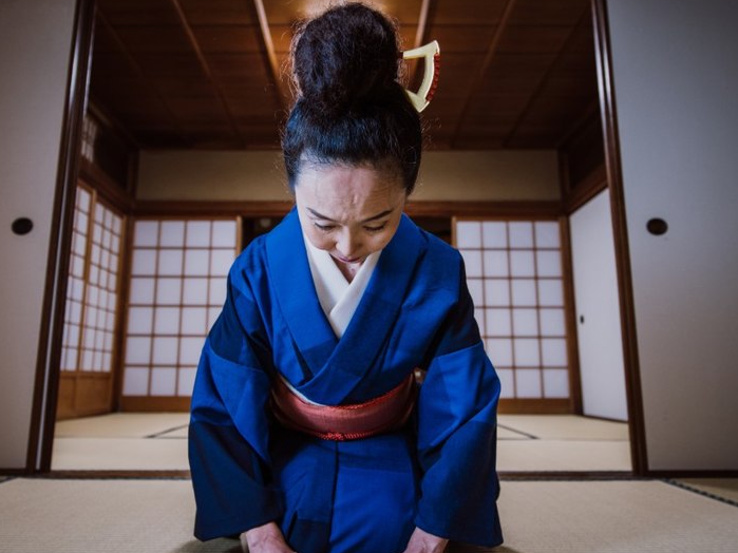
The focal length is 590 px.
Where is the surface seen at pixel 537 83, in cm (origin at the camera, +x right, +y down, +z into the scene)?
(142, -162, 508)

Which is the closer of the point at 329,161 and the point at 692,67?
the point at 329,161

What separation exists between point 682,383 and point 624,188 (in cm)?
85

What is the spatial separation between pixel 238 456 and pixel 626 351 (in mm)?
1894

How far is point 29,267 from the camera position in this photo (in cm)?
243

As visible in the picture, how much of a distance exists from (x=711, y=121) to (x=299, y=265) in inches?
90.9

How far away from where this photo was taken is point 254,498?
1100mm

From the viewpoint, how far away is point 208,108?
5.45 m

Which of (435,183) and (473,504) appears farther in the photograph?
(435,183)

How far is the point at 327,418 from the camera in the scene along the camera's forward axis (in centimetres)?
122

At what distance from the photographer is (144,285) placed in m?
6.38

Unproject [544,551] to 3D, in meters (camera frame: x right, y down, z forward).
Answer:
(0.40, 0.63, 1.36)

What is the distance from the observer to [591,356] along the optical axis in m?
5.83

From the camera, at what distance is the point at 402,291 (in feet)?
3.95

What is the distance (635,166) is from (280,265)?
199 cm

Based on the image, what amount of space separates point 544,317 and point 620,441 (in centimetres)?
278

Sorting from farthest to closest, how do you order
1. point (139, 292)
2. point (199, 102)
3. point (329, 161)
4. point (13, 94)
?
point (139, 292) → point (199, 102) → point (13, 94) → point (329, 161)

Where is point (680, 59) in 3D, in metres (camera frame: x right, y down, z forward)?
(1.40, -0.98, 2.73)

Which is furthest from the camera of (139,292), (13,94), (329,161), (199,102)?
(139,292)

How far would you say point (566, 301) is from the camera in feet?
20.8

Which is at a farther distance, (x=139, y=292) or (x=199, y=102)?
(x=139, y=292)

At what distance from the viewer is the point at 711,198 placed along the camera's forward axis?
260 centimetres

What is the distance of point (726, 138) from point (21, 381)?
3164 mm
